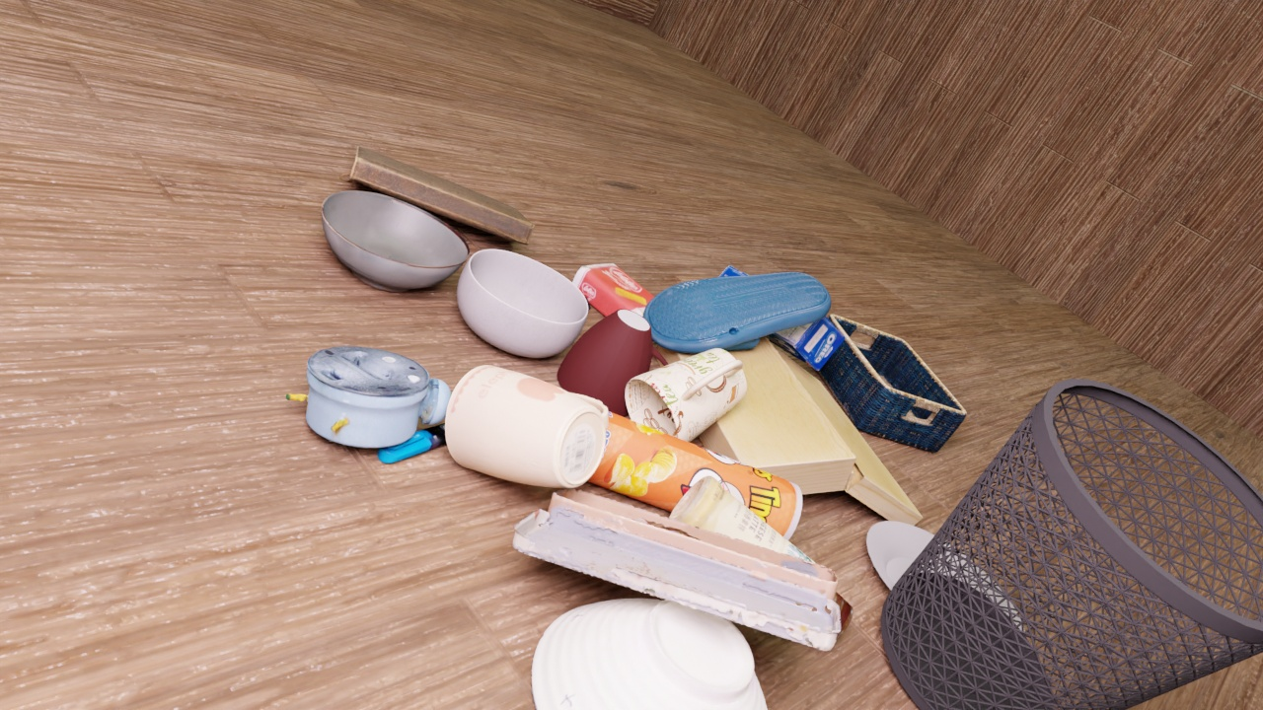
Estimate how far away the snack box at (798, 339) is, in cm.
116.1
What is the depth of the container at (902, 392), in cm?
121.7
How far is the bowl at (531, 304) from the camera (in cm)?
91.2
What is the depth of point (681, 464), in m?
0.762
